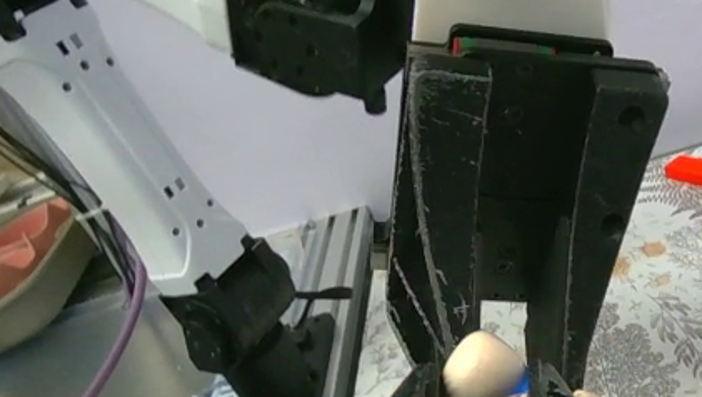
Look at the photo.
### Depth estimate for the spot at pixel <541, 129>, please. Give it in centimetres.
It's roughly 21.4 centimetres from the lens.

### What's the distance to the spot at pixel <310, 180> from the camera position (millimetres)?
The spot at pixel <310, 180> sits about 880 millimetres away.

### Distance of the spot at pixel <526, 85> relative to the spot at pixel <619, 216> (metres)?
~0.047 metres

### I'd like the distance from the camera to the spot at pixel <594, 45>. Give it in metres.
The spot at pixel <594, 45> sits about 0.208 metres away.

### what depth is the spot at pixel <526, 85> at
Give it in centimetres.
Depth: 20.7 centimetres.

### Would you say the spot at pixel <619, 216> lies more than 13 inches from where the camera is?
no

